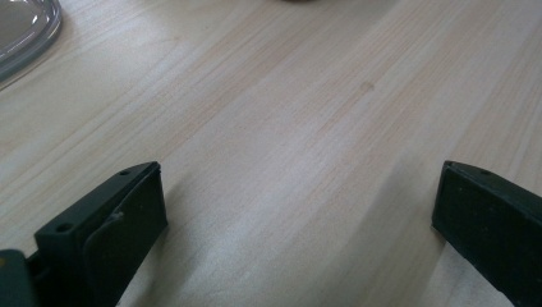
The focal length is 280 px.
* **the spot at (115, 81) z-depth:** 0.124 m
* **the spot at (523, 91) depth value:** 0.123 m
* **closest between the spot at (33, 124) and the spot at (298, 23):** the spot at (33, 124)
* **the spot at (30, 132) distance from viewpoint:** 0.112 m
* **the spot at (30, 132) → the spot at (33, 124) length:** 0.004 m
* **lens-to-spot at (381, 69) distance:** 0.129 m
